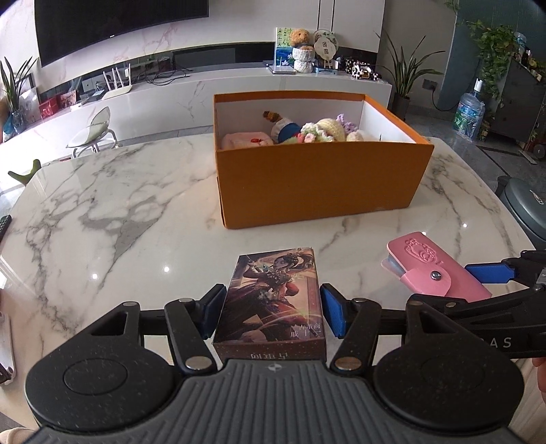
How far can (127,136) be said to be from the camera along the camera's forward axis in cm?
134.2

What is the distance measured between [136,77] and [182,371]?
1782 mm

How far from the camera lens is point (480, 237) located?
0.336 m

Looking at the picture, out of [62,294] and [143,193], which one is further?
[143,193]

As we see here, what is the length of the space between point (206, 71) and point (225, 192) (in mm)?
1501

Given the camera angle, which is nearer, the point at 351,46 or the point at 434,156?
the point at 434,156

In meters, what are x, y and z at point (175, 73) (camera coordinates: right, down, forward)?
(-0.652, -1.022, 1.371)

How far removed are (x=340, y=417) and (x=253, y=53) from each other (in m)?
1.807

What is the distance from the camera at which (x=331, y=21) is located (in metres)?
1.244

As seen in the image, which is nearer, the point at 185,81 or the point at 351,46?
the point at 185,81

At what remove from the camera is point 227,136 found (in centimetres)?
42.7

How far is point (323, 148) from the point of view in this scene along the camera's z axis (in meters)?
0.267

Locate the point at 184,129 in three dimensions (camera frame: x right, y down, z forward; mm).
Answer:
(-552, -604, 1414)

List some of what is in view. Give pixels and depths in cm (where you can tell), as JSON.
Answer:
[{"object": "remote", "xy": [3, 225]}, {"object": "marble table", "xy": [119, 205], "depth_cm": 36.0}, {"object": "open orange box", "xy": [317, 181], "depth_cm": 30.0}, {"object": "chair", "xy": [95, 129], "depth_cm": 103.9}]

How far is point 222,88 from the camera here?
1289 millimetres

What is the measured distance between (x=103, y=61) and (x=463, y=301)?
1.971 m

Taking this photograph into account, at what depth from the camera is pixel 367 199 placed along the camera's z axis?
1.119ft

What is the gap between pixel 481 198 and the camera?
41.4 centimetres
